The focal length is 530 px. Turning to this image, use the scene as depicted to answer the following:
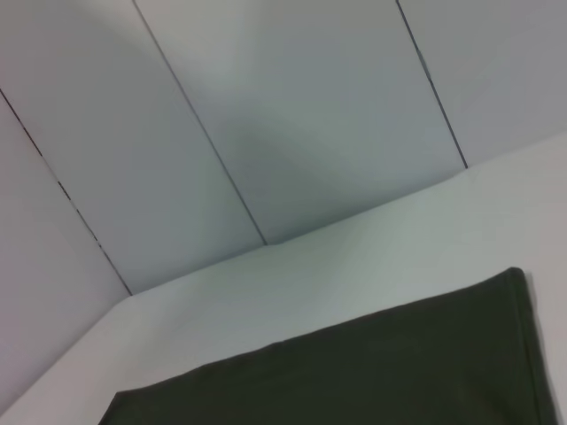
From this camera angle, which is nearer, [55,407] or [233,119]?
[55,407]

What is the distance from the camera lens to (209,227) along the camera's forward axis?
1083 millimetres

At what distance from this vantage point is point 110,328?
106.6 centimetres

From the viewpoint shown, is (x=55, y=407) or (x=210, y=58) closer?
(x=55, y=407)

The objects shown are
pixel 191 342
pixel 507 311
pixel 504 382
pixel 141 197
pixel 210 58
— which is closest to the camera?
pixel 504 382

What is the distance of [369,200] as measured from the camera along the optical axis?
3.134 ft

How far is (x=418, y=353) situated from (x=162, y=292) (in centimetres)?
73.3

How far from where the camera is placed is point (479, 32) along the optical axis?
31.67 inches

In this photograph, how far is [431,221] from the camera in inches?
30.15

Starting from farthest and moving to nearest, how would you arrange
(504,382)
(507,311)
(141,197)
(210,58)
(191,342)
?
(141,197) → (210,58) → (191,342) → (507,311) → (504,382)

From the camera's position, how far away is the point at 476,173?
0.861 meters

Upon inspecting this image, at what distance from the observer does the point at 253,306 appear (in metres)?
0.798

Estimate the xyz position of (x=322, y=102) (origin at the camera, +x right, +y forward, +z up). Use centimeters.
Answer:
(5.9, 91.5, 19.1)

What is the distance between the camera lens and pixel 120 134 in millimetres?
1060

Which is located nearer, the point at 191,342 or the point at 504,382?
the point at 504,382

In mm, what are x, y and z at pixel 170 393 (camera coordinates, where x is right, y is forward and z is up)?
(-146, 668, -222)

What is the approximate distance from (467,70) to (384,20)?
148 millimetres

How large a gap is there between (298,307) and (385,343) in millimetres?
202

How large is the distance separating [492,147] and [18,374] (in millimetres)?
907

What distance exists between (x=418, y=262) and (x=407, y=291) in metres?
0.066

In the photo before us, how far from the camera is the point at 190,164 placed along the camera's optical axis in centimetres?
104.0

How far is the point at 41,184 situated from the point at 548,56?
962mm

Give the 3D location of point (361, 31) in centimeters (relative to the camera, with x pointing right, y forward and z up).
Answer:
(11.5, 85.4, 28.9)
